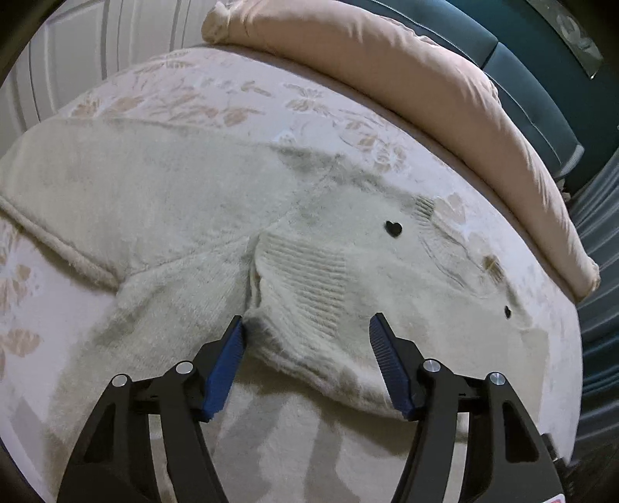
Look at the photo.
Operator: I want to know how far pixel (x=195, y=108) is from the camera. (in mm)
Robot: 216 millimetres.
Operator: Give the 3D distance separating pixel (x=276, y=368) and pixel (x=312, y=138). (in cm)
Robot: 24.5 centimetres.
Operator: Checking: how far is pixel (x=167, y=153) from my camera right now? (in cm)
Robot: 17.6 centimetres.
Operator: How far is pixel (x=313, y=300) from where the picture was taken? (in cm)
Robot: 15.1 centimetres.
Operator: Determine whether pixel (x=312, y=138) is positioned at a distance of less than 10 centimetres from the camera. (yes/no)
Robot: No.
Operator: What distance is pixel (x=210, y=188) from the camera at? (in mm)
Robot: 173 millimetres.
